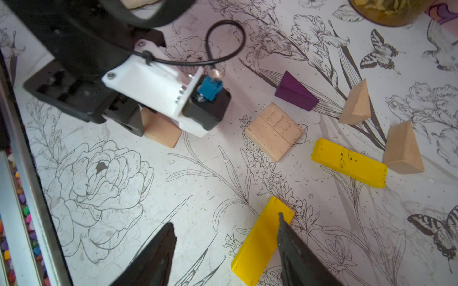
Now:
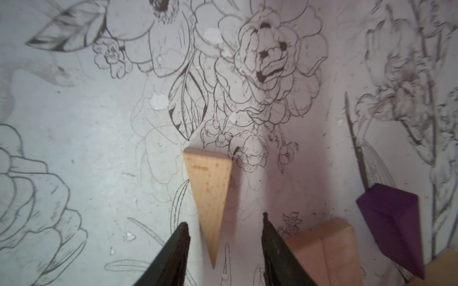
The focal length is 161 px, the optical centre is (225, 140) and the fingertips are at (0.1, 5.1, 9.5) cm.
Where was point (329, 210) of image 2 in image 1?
[263, 106]
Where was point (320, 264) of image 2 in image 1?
[266, 126]
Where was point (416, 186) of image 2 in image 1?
[305, 72]
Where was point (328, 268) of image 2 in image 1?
[271, 126]
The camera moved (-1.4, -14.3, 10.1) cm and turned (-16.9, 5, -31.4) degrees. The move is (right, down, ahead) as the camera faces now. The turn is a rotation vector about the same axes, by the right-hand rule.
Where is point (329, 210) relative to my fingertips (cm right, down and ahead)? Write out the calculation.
Match in image 1: (263, 106)
Lens distortion: small
Without the rotation = (263, 106) rotated by (16.9, -5, 31.4) degrees = (278, 80)
Parallax in y = 80 - 210 = -130 px
Pixels from centre = 80 - 140 = -60 px
Depth = (focal length * move down - pixels from centre * move ahead) / parallax = (161 * (-14.3) - (-60) * 10.1) / (-130) = (-2302.3 - (-606)) / (-130) = -1696.3 / (-130) = 13.0 cm
Right of the camera: about 8.4 cm
Down from the camera: about 5.3 cm
From the fingertips = (right, down, depth) - fingertips = (8.4, 5.3, 13.0) - (0.1, 5.1, 9.5) = (8.3, 0.2, 3.5) cm
Between the fingers? no
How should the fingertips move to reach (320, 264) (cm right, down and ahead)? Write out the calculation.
Match in image 1: (266, 126)
Lens distortion: small
Without the rotation = (266, 126) rotated by (16.9, -5, 31.4) degrees = (268, 100)
Parallax in y = 100 - 264 = -164 px
Pixels from centre = 100 - 140 = -40 px
Depth = (focal length * move down - pixels from centre * move ahead) / parallax = (161 * (-14.3) - (-40) * 10.1) / (-164) = (-2302.3 - (-404)) / (-164) = -1898.3 / (-164) = 11.6 cm
Right of the camera: about 6.8 cm
Down from the camera: about 8.4 cm
From the fingertips = (right, down, depth) - fingertips = (6.8, 8.4, 11.6) - (0.1, 5.1, 9.5) = (6.7, 3.3, 2.1) cm
Between the fingers? no
